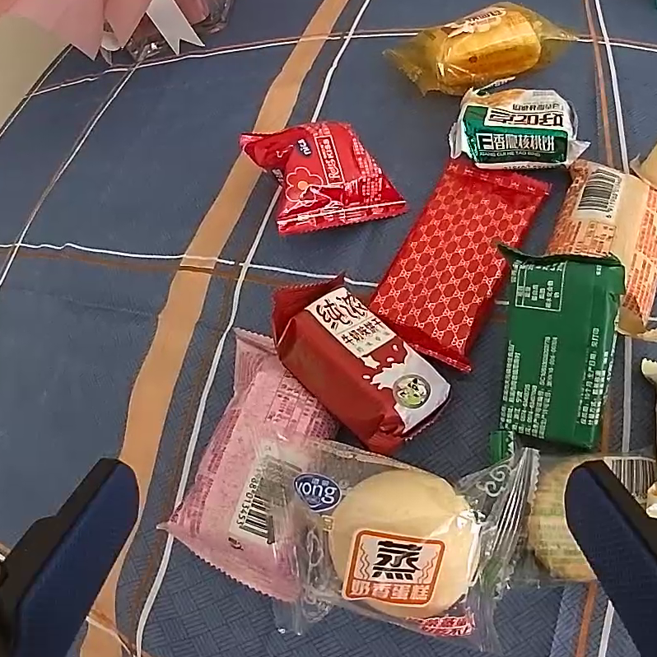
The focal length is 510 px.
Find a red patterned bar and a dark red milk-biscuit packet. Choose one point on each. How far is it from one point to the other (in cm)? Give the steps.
Red patterned bar: at (458, 261), depth ≈ 23.9 cm
Dark red milk-biscuit packet: at (360, 368), depth ≈ 19.0 cm
Gap across the image ≈ 6.7 cm
Depth gap = 23.9 − 19.0 = 4.9 cm
Straight-line distance = √(gap across the image² + depth gap²) = √(6.7² + 4.9²) = 8.3 cm
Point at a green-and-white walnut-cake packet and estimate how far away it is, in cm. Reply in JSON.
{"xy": [516, 129], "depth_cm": 23.8}
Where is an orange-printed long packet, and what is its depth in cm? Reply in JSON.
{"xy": [623, 232], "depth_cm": 20.0}
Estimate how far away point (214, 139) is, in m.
0.34
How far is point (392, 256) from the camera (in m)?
0.26
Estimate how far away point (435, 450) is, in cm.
21.1
